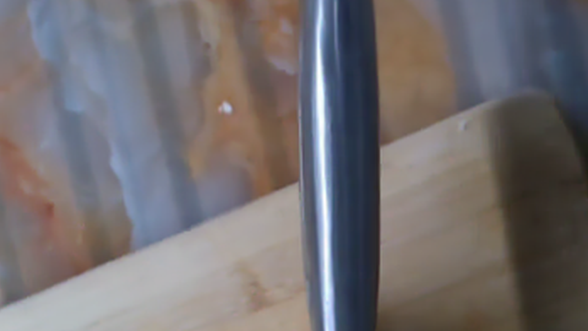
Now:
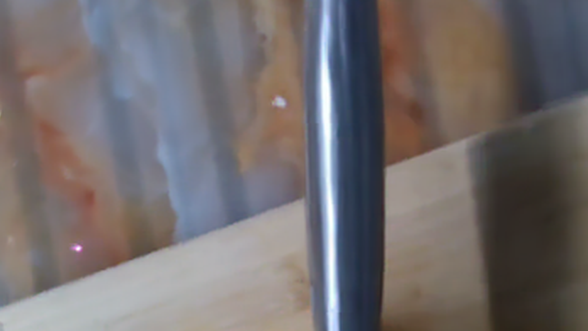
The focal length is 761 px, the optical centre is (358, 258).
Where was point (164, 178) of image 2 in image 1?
[120, 188]
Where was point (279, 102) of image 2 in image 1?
[226, 108]
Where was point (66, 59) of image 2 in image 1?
[18, 77]
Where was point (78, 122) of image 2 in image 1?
[34, 138]
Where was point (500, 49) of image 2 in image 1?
[437, 47]
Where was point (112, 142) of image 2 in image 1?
[68, 156]
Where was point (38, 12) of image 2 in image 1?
out of view
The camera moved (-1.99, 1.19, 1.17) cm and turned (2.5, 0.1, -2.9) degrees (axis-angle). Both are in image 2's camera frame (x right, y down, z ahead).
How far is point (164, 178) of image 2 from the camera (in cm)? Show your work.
Match in image 1: (120, 188)
Lens distortion: small
Corrected for the turn = (120, 188) rotated by (-2.5, -0.1, 2.9) degrees = (122, 209)
Parallax in x = 122 − 164 = -42 px
Pixels from centre = 122 − 358 = -236 px
Depth = (focal length × move right − pixels from centre × move ahead) / parallax = (761 × (-1.99) − (-236) × 1.17) / (-42) = (-1514.39 − (-276.12)) / (-42) = -1238.27 / (-42) = 29.5 cm
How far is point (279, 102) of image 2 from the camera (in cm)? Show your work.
Match in image 1: (226, 108)
Lens distortion: small
Corrected for the turn = (226, 108) rotated by (-2.5, -0.1, 2.9) degrees = (233, 136)
Parallax in x = 233 − 279 = -46 px
Pixels from centre = 233 − 358 = -125 px
Depth = (focal length × move right − pixels from centre × move ahead) / parallax = (761 × (-1.99) − (-125) × 1.17) / (-46) = (-1514.39 − (-146.25)) / (-46) = -1368.14 / (-46) = 29.7 cm
